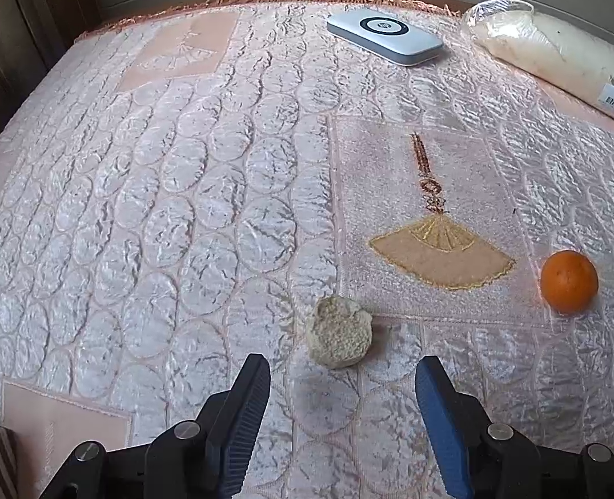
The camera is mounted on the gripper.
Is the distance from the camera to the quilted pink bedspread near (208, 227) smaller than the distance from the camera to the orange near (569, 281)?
Nope

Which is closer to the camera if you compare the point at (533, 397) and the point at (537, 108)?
The point at (533, 397)

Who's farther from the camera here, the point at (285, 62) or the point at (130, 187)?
The point at (285, 62)

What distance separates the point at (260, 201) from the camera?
18.6 cm

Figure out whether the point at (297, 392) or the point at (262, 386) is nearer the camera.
The point at (262, 386)

